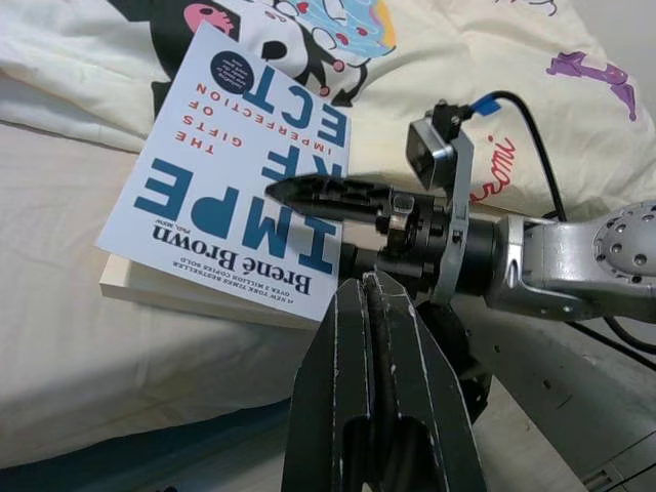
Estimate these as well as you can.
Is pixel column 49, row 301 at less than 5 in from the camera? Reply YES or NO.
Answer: NO.
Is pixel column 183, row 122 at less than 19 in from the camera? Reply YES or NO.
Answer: YES.
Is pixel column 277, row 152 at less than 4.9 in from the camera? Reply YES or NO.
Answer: NO.
